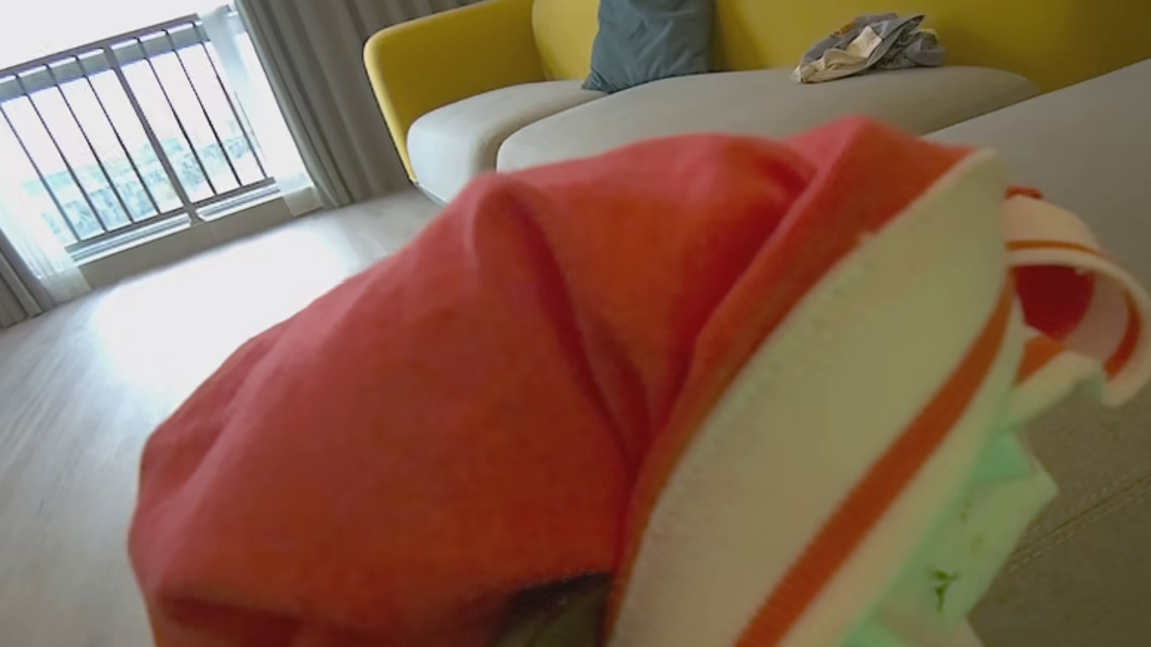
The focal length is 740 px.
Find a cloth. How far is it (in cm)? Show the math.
Pixel: (881, 42)
Endpoints: (804, 53), (935, 36)
Span in pixels = √((935 - 804)² + (53 - 36)²) = 132 px
Real span ≈ 18.7 cm
Depth = focal length × real span / span in pixels = 740 × 18.7 / 132 = 104.8 cm
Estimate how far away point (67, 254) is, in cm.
296.9
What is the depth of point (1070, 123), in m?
0.676
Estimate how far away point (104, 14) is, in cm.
285.5
